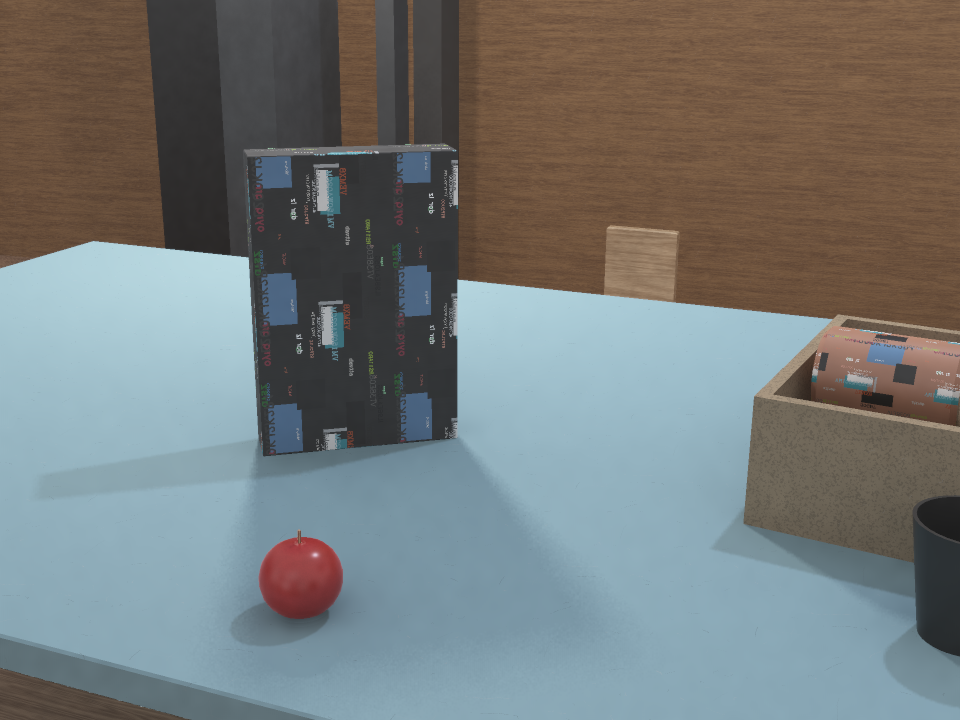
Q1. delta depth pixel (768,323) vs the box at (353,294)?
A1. about 49.8 centimetres

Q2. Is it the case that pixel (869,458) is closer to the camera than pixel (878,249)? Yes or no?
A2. yes

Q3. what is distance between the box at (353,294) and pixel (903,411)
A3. about 52.2 centimetres

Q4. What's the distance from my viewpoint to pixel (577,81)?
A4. about 394.0 centimetres

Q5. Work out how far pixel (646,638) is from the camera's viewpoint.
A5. about 86.0 centimetres

